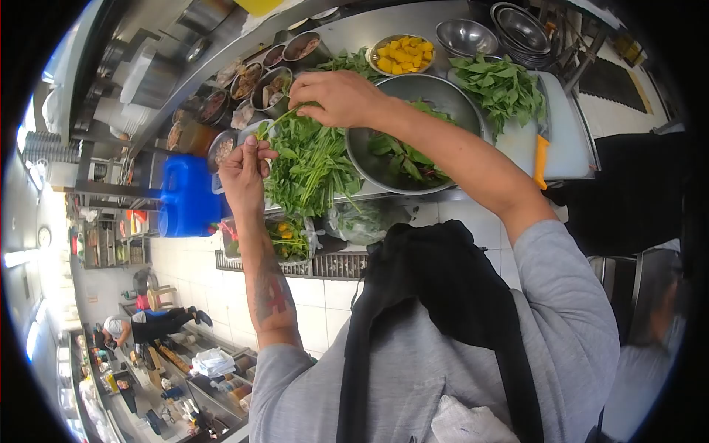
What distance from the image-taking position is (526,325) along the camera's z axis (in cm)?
15.4

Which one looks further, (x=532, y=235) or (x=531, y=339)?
(x=532, y=235)

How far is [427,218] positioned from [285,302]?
1.13 metres

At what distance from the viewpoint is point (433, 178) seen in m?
0.50

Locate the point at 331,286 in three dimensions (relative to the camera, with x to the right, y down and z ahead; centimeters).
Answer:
(-16.2, 41.4, 159.9)

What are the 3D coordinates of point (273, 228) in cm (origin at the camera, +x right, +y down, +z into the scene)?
(-45.1, -0.5, 121.9)

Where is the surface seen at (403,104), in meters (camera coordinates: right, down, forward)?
(0.066, -0.166, 0.262)

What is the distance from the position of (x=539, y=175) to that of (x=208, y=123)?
3.685ft

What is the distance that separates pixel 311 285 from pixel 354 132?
4.422 ft

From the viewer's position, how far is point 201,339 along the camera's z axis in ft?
7.13

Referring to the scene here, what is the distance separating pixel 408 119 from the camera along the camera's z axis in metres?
0.26

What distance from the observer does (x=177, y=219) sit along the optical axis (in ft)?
2.04

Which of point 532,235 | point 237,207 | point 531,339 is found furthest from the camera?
point 237,207

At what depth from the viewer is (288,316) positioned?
396mm

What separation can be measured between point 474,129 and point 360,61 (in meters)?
0.44

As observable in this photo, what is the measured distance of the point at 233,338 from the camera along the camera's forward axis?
2.08m

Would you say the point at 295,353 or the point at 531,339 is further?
the point at 295,353

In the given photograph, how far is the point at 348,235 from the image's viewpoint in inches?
42.35

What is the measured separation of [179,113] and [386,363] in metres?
1.56

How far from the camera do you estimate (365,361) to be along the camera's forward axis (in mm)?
222

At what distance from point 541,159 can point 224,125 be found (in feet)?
3.54

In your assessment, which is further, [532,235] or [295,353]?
[295,353]

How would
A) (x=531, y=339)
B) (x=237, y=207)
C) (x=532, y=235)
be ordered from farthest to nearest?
(x=237, y=207) → (x=532, y=235) → (x=531, y=339)
